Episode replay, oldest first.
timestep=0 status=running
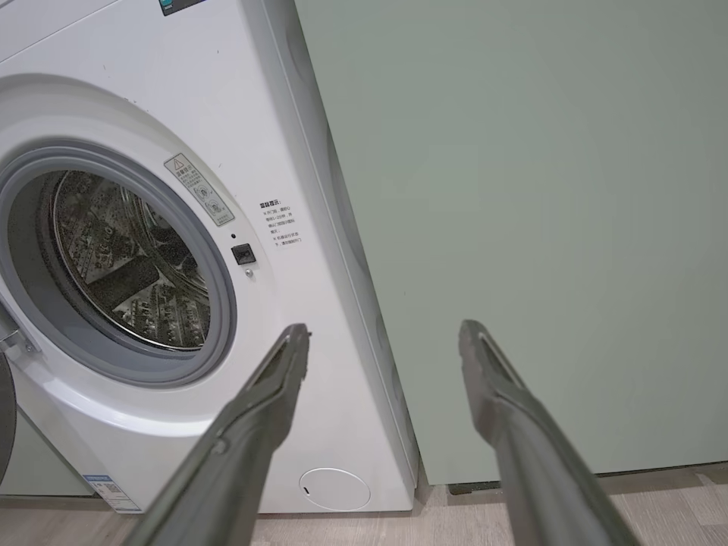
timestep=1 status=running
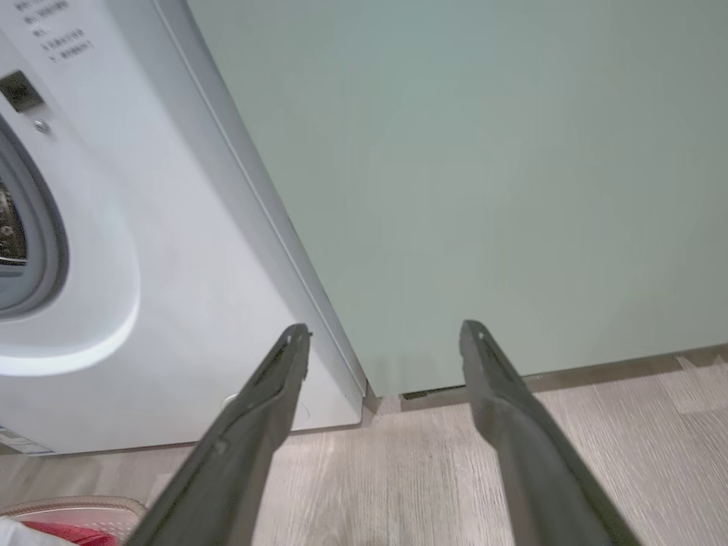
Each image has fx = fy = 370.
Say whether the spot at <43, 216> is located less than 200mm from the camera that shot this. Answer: no
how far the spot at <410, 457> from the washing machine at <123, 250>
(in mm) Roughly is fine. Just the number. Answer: 407
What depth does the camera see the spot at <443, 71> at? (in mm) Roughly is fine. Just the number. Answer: 221
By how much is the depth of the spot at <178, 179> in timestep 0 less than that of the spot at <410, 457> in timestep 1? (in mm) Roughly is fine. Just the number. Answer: 85
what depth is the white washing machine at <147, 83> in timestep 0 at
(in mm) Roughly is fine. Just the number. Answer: 345
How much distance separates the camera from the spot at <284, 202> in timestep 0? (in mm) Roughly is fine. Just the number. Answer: 375
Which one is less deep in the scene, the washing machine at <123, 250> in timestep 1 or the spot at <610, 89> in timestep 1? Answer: spot at <610, 89> in timestep 1
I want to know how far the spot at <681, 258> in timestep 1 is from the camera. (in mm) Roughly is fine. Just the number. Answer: 318
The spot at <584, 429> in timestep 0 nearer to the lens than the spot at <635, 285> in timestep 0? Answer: no
